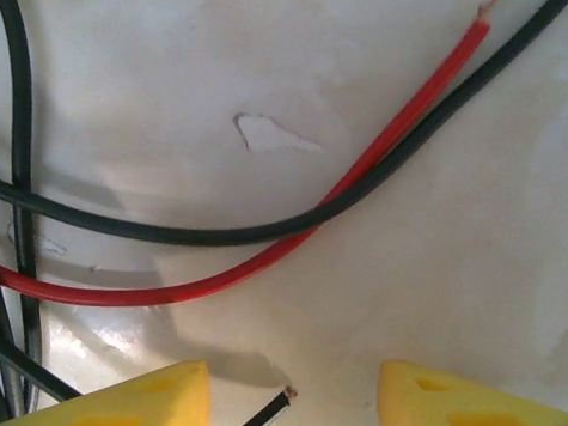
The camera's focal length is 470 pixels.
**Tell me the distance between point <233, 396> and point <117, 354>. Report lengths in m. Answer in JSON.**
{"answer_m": 0.026}

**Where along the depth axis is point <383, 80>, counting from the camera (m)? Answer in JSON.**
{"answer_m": 0.086}

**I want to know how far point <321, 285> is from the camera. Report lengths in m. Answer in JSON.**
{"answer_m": 0.095}

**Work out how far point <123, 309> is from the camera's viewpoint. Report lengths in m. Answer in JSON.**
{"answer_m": 0.097}

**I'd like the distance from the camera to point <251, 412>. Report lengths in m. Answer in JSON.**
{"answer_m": 0.101}

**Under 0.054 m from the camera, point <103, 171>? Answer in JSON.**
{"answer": false}

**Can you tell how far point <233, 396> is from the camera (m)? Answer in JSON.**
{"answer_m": 0.101}

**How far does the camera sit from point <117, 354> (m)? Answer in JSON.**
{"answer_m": 0.100}

